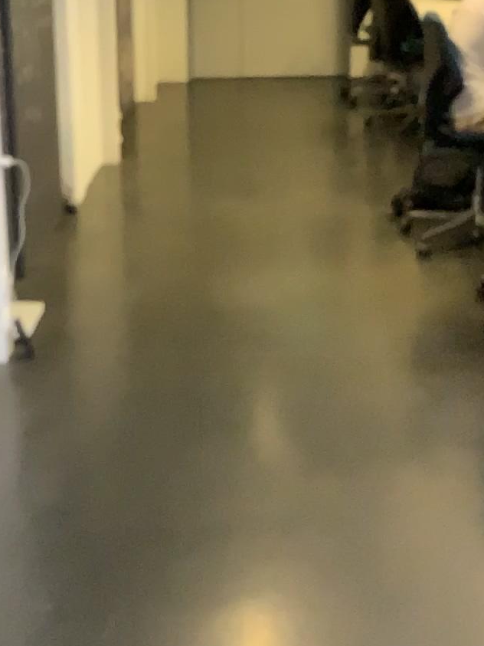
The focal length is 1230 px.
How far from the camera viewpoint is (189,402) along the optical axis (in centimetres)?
398

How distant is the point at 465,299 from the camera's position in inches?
188

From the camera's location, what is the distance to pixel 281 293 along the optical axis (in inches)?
195

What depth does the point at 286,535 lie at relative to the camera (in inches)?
125

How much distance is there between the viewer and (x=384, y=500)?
3.35 metres

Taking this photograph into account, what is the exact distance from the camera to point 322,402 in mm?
3961

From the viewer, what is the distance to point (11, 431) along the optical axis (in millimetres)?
3770
